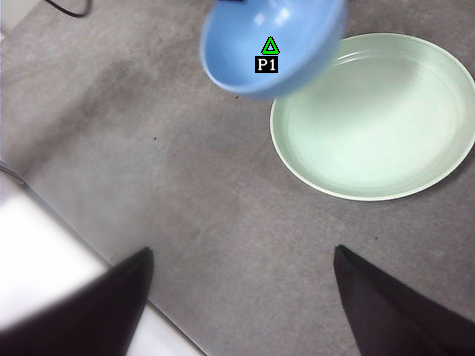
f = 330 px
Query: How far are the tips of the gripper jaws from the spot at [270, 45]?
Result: 31.3 cm
